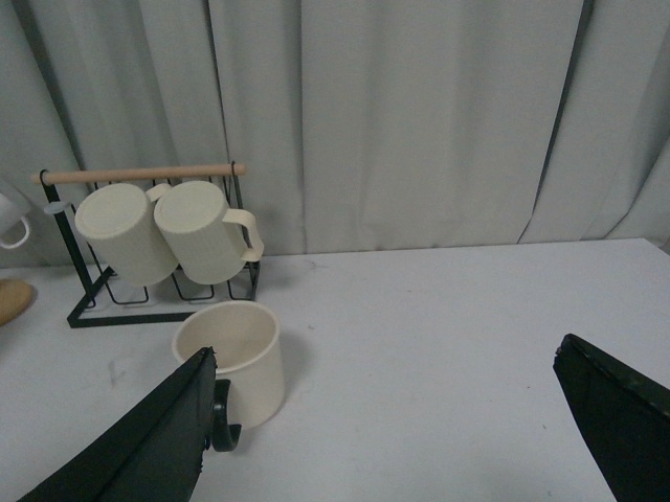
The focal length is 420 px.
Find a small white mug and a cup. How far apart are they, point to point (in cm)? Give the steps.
Small white mug: at (199, 225), depth ≈ 42.0 cm
Cup: at (241, 329), depth ≈ 43.2 cm
Offset in the image plane ≈ 11.5 cm
Depth offset = 43.2 - 42.0 = 1.2 cm
Distance = √(offset in the image plane² + depth offset²) = √(11.5² + 1.2²) = 11.6 cm
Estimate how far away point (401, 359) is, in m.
0.460
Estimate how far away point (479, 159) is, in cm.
56.5
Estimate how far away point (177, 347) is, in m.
0.357
